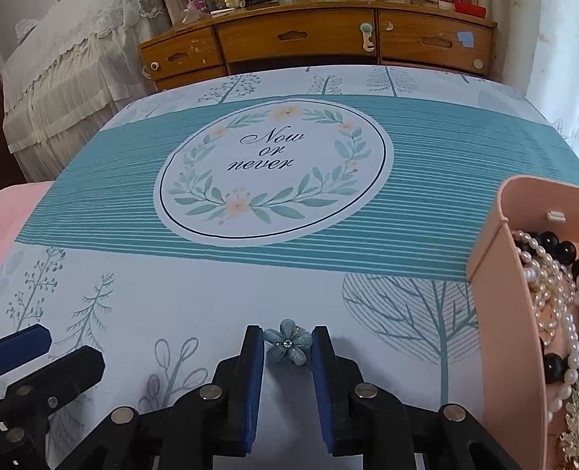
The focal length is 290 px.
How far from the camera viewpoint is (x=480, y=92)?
289 mm

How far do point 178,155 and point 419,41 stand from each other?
75.8cm

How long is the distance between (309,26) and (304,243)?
816 millimetres

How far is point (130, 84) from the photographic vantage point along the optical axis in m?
0.954

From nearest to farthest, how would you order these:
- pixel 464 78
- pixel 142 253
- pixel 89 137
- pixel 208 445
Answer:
pixel 208 445 → pixel 142 253 → pixel 464 78 → pixel 89 137

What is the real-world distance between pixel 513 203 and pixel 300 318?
0.426 ft

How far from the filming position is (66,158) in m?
1.234

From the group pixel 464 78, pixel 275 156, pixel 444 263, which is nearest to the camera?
pixel 444 263

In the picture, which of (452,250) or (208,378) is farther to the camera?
(452,250)

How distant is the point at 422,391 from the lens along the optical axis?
105 millimetres

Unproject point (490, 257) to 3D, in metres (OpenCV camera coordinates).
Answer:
(0.092, 0.008, 0.110)

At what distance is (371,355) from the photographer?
12.1cm

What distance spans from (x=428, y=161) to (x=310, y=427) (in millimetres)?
197

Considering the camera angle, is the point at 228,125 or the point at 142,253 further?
the point at 228,125

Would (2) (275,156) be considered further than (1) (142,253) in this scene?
Yes

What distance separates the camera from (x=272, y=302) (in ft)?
0.481

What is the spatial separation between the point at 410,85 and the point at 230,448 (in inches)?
14.86

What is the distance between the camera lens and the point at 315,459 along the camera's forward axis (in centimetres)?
9.4

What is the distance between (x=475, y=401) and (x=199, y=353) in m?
0.137

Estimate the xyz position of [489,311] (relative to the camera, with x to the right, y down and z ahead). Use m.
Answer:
(0.092, 0.032, 0.107)

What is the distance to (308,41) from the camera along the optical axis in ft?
2.406

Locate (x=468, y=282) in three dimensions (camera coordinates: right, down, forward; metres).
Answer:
(0.097, 0.023, 0.134)

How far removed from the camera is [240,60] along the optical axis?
2.743 feet
